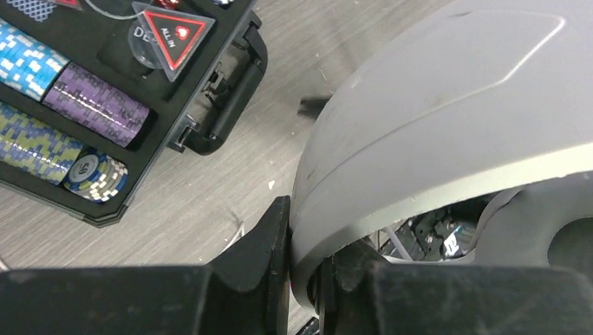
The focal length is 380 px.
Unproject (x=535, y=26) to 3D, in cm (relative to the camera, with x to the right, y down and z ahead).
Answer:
(4.2, -2.5, 6.3)

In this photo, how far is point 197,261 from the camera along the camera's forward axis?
42.5 cm

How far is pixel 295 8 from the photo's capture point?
442 mm

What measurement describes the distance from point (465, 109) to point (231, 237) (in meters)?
0.401

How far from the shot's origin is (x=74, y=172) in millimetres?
307

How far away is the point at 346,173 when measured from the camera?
81 mm

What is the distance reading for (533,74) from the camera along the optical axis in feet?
0.195

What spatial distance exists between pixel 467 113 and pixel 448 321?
0.044m

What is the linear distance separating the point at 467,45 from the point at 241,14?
0.326 m

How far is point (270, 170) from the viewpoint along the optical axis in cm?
45.5

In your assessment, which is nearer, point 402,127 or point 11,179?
point 402,127

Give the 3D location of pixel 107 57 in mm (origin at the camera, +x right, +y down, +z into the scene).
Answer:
(-157, -92, 314)

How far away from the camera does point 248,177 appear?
1.449ft

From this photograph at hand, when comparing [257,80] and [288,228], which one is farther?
[257,80]

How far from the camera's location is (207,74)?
0.348 metres

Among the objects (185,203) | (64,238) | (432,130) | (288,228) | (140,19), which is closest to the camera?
(432,130)

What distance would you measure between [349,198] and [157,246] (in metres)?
0.367

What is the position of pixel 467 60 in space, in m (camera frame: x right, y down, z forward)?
(0.033, -0.020, 0.069)

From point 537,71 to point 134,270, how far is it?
0.065 m

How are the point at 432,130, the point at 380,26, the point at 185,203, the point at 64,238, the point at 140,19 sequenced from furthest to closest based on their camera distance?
the point at 380,26 > the point at 185,203 > the point at 64,238 > the point at 140,19 > the point at 432,130

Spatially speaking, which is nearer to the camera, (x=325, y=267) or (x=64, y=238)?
(x=325, y=267)

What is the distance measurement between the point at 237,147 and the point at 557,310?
411mm

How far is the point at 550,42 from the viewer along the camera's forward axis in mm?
60
